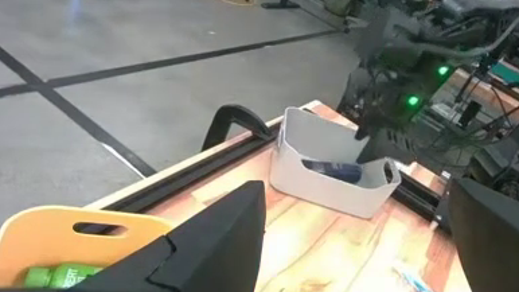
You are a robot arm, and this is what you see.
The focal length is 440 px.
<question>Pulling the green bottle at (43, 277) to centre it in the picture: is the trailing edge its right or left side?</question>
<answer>left</answer>
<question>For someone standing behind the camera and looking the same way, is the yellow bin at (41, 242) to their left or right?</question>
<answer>left</answer>
